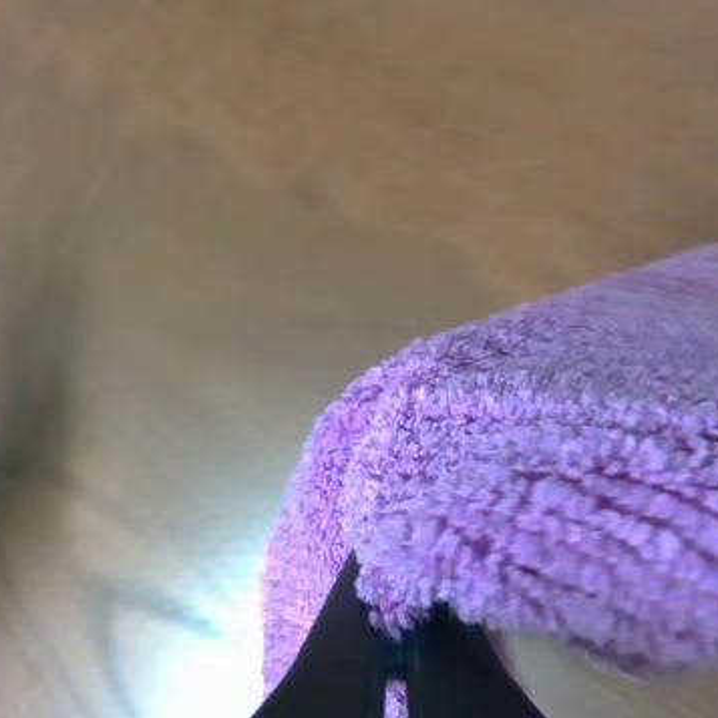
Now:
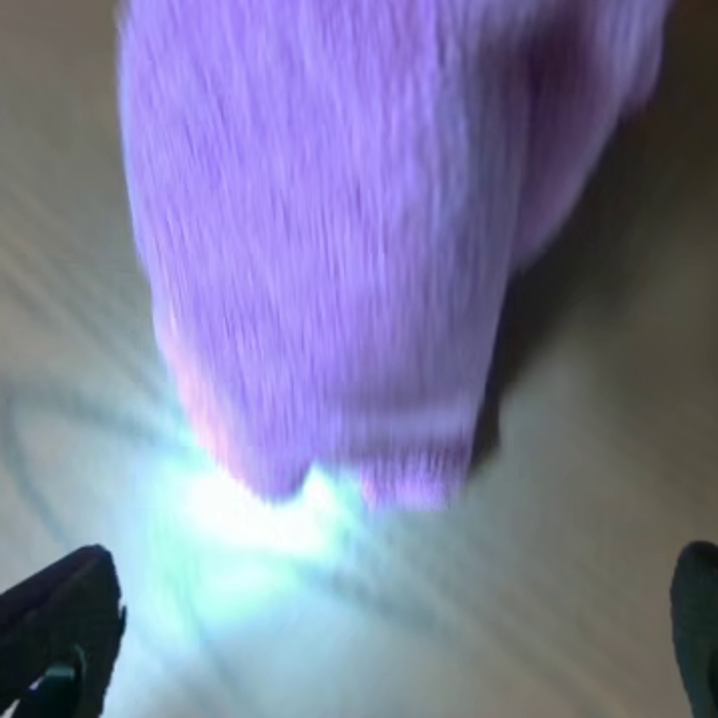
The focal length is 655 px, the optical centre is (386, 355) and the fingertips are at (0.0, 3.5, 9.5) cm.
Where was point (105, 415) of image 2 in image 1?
[182, 614]
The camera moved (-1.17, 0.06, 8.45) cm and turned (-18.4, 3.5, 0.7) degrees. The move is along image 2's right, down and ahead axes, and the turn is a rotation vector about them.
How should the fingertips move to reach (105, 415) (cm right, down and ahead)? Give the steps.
In image 1: (182, 614)
Lens distortion: small
Without the rotation = (182, 614) rotated by (18.4, -3.5, -0.7) degrees = (155, 397)
Parallax in x = 155 - 105 = 50 px
Pixels from centre = 155 - 386 = -231 px
Depth = (focal length × move right - pixels from centre × move ahead) / parallax = (655 × (-1.17) - (-231) × 8.45) / 50 = (-766.35 - (-1951.95)) / 50 = 1185.6 / 50 = 23.7 cm
Right of the camera = (x - centre x) × depth / focal length = (105 - 386) × 23.7 / 655 = -10.2 cm
Down from the camera = (y - centre y) × depth / focal length = (415 - 355) × 23.7 / 655 = 2.2 cm
Offset = (right, down, depth) - fingertips = (-10.2, 2.2, 23.7) - (0.0, 3.5, 9.5) = (-10.2, -1.3, 14.2) cm
If I closed now, would that point be between the fingertips? no
